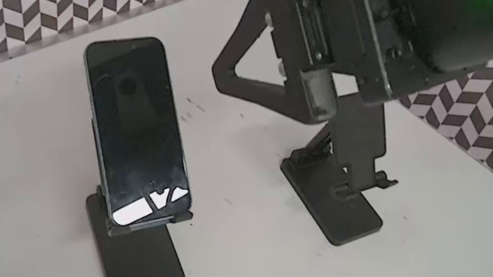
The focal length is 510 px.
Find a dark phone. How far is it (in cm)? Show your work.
Pixel: (135, 115)
Edges: (95, 139), (177, 125)
Apparent size = sqrt((177 - 95)^2 + (139 - 125)^2) = 83 px
Physical size ≈ 7.2 cm
Depth = focal length * physical size / apparent size = 510 * 7.2 / 83 = 44.2 cm
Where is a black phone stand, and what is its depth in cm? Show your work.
Pixel: (140, 266)
Edges: (97, 248), (167, 230)
Apparent size = sqrt((167 - 97)^2 + (248 - 230)^2) = 72 px
Physical size ≈ 6.9 cm
Depth = focal length * physical size / apparent size = 510 * 6.9 / 72 = 48.9 cm
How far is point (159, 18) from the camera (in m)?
0.774
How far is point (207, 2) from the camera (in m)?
0.822
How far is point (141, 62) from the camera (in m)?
0.447
